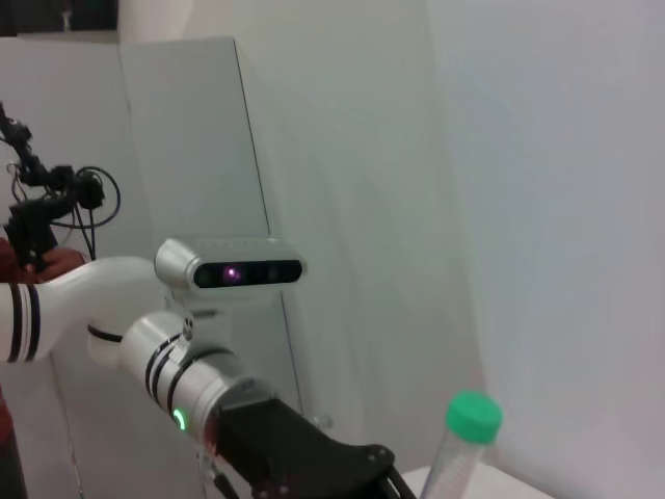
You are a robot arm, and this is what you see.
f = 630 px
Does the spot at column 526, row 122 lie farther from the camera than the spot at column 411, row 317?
nope
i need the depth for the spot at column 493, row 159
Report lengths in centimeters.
79.9
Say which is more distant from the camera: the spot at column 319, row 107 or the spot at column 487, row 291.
spot at column 319, row 107
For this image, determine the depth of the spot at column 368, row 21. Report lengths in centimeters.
107.7
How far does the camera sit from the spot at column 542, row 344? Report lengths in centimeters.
78.6
